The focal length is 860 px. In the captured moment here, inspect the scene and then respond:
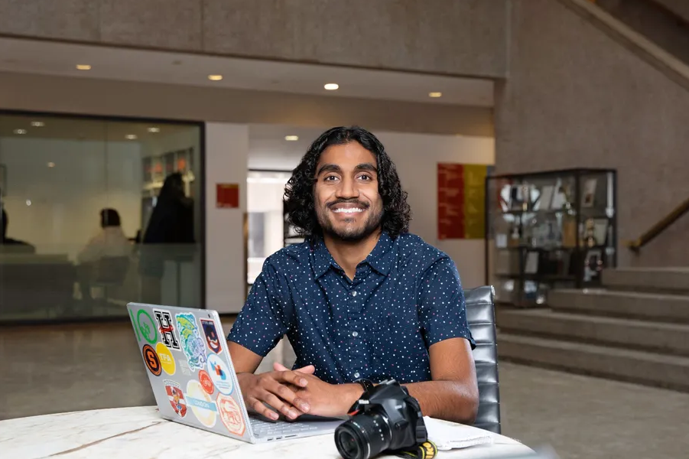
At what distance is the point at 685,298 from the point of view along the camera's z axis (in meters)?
6.81

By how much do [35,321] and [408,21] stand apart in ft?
18.4

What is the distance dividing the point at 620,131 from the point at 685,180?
945 millimetres

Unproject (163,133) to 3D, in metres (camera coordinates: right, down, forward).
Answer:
(-2.30, -1.22, 10.94)

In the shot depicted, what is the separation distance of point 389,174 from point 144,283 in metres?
8.90

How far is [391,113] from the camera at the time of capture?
1233cm

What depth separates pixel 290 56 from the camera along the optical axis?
920 cm

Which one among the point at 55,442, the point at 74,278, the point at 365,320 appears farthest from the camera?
the point at 74,278

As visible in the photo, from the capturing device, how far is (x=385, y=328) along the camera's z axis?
2.12 meters

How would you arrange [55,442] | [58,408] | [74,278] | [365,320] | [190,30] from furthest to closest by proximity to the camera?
[74,278] → [190,30] → [58,408] → [365,320] → [55,442]

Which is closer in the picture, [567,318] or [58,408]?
[58,408]

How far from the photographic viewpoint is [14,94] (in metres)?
10.1

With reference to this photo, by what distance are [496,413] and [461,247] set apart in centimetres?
1065

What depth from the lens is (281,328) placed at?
224cm

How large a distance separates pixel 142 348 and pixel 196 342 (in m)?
0.24

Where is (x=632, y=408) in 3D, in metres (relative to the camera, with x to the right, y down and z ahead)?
(1.80, 1.12, 5.38)

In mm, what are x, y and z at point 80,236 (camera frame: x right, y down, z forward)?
(-3206, 79, 10480)

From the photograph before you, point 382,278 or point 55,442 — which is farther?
point 382,278

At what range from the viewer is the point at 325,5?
931 cm

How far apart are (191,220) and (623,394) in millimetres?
6650

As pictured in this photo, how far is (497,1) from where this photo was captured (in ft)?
33.7

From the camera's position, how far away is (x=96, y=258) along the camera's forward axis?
1058 centimetres

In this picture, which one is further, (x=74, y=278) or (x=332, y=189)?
(x=74, y=278)
